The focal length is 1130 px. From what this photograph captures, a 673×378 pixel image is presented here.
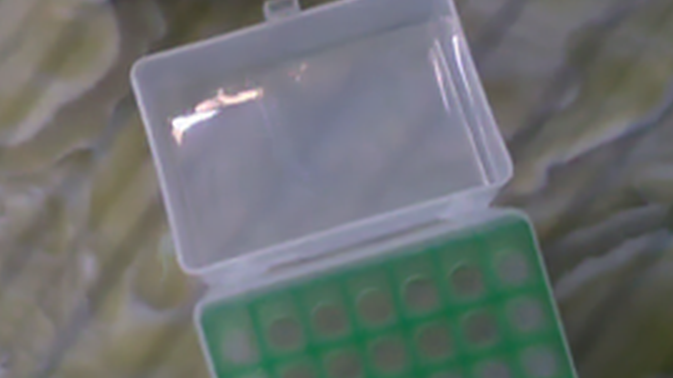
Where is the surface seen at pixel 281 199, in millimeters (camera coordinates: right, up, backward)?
(-26, -5, -524)

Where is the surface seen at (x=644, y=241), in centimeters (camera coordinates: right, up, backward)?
(14.3, -2.4, -53.8)

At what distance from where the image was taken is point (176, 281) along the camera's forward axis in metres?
0.527

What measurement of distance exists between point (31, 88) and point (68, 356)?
0.416ft

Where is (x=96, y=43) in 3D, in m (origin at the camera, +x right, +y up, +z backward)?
(-0.111, 0.067, -0.516)

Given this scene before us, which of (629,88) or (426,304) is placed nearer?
(426,304)

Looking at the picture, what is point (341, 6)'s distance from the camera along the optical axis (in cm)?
42.9

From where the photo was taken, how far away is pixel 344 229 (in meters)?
0.411

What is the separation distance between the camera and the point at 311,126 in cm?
52.1

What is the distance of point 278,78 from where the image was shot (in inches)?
20.46

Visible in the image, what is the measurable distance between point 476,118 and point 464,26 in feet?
0.349

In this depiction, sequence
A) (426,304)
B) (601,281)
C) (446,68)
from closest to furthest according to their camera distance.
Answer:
(426,304) → (446,68) → (601,281)

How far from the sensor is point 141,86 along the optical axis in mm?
426

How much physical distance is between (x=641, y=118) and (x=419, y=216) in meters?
0.169

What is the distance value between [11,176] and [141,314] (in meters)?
0.088

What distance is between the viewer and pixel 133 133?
0.520 meters

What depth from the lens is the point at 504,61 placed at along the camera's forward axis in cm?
52.8

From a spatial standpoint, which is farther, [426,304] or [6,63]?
[6,63]

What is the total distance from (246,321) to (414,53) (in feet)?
0.580

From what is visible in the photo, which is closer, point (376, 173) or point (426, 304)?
point (426, 304)

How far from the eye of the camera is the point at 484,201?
1.363 ft

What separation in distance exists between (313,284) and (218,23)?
6.68 inches

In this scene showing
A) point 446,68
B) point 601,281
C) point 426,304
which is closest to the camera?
point 426,304
